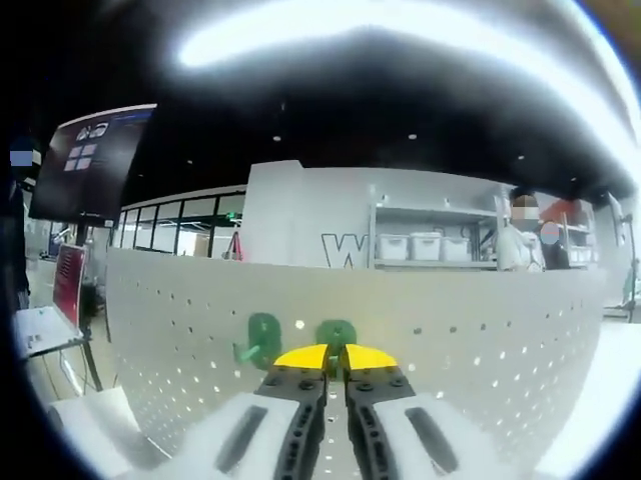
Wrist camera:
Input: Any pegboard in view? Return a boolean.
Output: true
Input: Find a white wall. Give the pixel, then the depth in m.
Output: (300, 215), 2.85 m
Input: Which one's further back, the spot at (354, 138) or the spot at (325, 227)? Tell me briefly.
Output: The spot at (325, 227) is the more distant one.
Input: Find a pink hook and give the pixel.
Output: I can't see the pink hook here.
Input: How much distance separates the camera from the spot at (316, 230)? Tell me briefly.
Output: The depth is 2.79 m.
